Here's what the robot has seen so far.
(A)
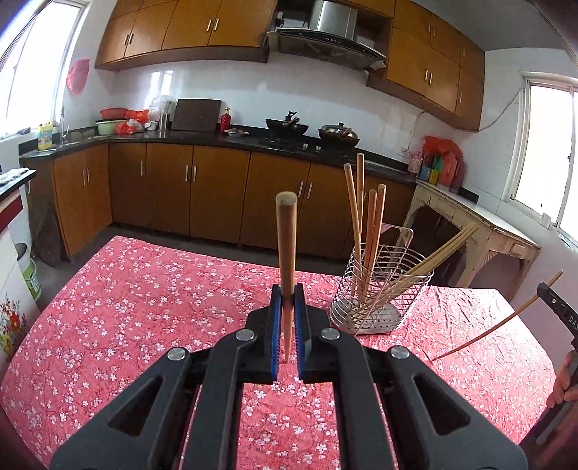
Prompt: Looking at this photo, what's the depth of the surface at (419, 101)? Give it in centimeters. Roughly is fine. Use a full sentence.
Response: Measured from the camera, the surface at (419, 101) is 143 centimetres away.

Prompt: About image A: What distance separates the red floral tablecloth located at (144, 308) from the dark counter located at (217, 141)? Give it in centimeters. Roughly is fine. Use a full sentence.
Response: distance from the red floral tablecloth located at (144, 308) to the dark counter located at (217, 141) is roughly 123 centimetres

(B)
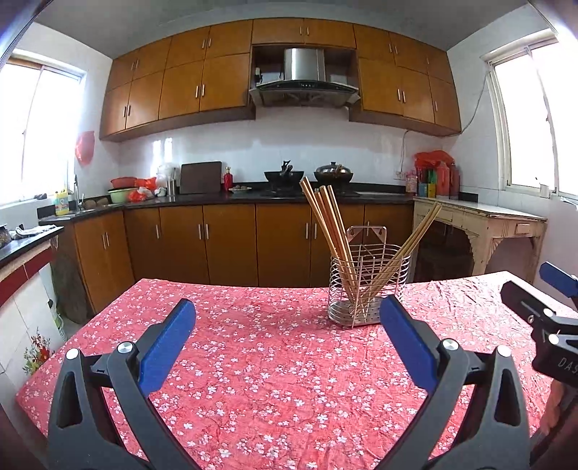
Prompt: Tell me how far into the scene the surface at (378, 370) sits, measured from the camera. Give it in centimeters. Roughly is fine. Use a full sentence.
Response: Seen from the camera, the surface at (378, 370) lies at a depth of 26 centimetres.

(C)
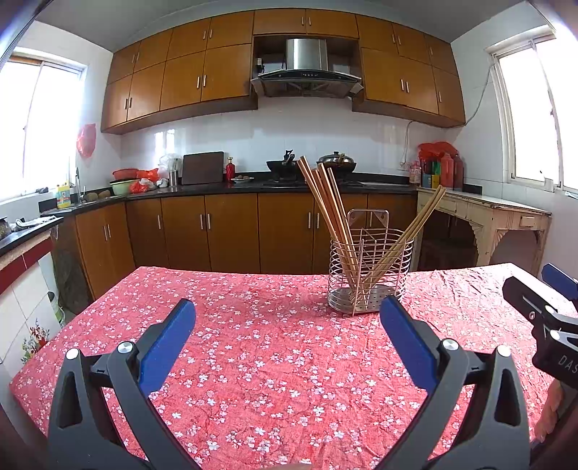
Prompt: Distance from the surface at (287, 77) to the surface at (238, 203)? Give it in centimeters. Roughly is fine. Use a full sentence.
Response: The 3D distance between the surface at (238, 203) and the surface at (287, 77) comes to 102 centimetres.

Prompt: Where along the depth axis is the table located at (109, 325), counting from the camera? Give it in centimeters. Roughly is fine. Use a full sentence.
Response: The camera sees the table located at (109, 325) at a depth of 27 centimetres.

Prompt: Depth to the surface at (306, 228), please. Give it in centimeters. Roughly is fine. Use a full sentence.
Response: The distance between the lens and the surface at (306, 228) is 153 centimetres.

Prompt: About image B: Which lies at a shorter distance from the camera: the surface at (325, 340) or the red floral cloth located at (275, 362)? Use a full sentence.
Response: In the comparison between the surface at (325, 340) and the red floral cloth located at (275, 362), the closer to the camera is the red floral cloth located at (275, 362).

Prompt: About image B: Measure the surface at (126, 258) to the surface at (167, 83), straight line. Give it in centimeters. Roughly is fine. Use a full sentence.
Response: In the real scene, the surface at (126, 258) and the surface at (167, 83) are separated by 157 centimetres, point to point.

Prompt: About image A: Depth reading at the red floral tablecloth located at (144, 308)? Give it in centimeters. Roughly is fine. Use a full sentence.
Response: The camera sees the red floral tablecloth located at (144, 308) at a depth of 28 centimetres.

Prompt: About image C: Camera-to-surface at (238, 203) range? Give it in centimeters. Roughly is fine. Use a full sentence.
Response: The z-distance from the camera to the surface at (238, 203) is 148 centimetres.

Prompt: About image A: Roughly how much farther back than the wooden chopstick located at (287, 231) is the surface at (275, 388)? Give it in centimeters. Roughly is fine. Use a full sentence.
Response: Along the optical axis, the surface at (275, 388) is offset behind the wooden chopstick located at (287, 231) by 14 centimetres.

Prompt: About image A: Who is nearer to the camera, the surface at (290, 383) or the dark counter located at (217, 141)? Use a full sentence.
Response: Between the surface at (290, 383) and the dark counter located at (217, 141), the lens is nearest to the surface at (290, 383).

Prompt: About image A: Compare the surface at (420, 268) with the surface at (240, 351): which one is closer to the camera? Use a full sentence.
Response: Between the surface at (420, 268) and the surface at (240, 351), the one closer to the camera is the surface at (240, 351).

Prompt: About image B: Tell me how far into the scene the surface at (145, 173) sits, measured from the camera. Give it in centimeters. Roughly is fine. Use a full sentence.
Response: The distance from the camera to the surface at (145, 173) is 196 centimetres.

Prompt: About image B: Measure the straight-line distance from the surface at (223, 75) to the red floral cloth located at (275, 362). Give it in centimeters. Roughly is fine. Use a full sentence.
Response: The actual distance between the surface at (223, 75) and the red floral cloth located at (275, 362) is close to 195 centimetres.

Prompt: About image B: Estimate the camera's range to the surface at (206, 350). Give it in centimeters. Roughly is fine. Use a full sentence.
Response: The surface at (206, 350) lies at roughly 30 centimetres from the camera.

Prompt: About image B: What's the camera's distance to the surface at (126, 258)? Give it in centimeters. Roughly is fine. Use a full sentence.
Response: The distance between the lens and the surface at (126, 258) is 152 centimetres.

